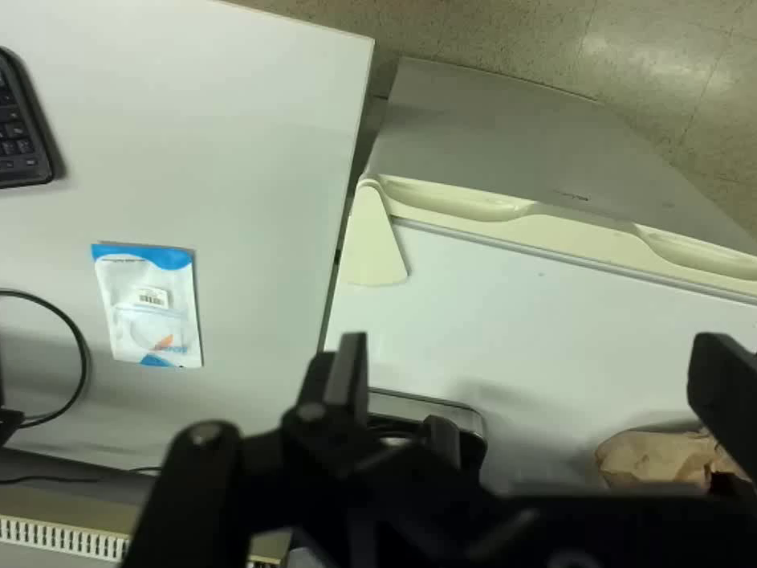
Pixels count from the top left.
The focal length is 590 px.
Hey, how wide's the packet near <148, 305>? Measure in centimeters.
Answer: 12.3 centimeters
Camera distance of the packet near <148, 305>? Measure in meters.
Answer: 0.756 meters
